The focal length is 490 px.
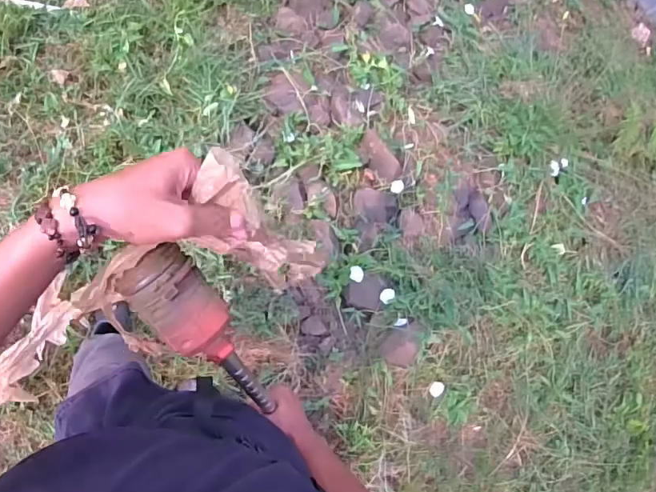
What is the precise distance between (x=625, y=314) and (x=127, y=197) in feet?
6.896

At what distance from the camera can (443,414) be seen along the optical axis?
4.957 feet

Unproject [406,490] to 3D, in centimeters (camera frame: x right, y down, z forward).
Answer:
(28.5, 72.7, 137.1)

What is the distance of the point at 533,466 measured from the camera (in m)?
1.474

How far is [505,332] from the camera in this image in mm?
1637

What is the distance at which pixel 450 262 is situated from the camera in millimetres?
1616

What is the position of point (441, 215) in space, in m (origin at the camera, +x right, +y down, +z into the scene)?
(0.412, -0.107, 1.731)

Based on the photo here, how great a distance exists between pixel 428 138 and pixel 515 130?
1.335 feet

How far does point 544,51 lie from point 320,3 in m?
1.035

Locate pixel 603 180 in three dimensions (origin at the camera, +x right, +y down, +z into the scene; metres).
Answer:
(1.316, -0.302, 2.022)

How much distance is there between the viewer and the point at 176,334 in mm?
375

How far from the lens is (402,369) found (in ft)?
4.996

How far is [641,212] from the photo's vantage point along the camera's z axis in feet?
6.445

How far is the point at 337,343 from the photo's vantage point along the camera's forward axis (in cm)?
151.9

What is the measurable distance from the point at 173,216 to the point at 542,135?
1.974m

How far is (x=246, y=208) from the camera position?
14.71 inches
